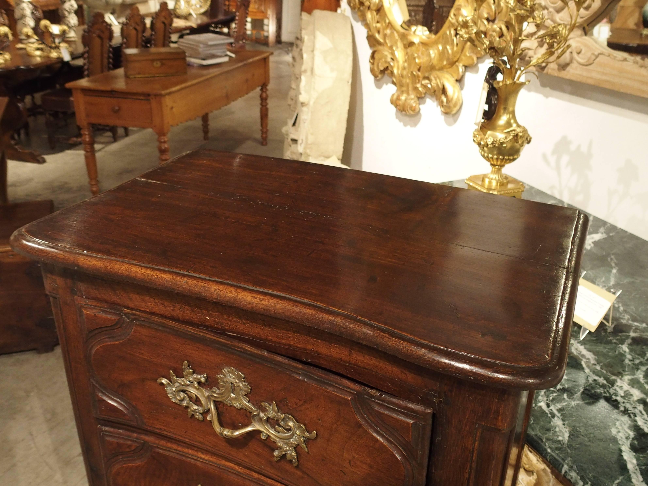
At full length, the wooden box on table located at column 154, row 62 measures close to 0.37 meters.
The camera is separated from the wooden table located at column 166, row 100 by 4.68 meters.
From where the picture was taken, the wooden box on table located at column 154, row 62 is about 4.90 meters away.
